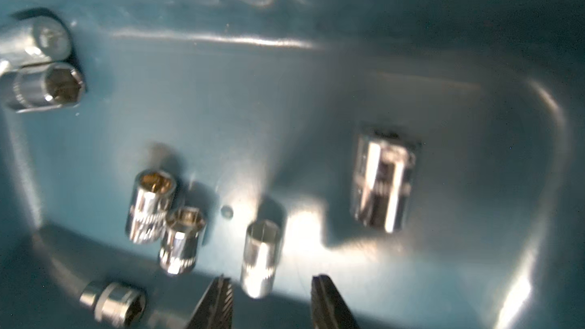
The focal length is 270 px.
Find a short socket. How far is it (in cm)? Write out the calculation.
Position in the image: (150, 202)
Opposite edges: (131, 203), (167, 211)
Size in pixels = √((167 − 131)² + (211 − 203)²) = 37 px
Real size ≈ 1.4 cm
Distance from the camera = focal length × real size / size in pixels = 270 × 1.4 / 37 = 10.2 cm
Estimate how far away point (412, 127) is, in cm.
8.6
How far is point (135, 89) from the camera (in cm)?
10.5
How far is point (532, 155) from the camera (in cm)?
8.0
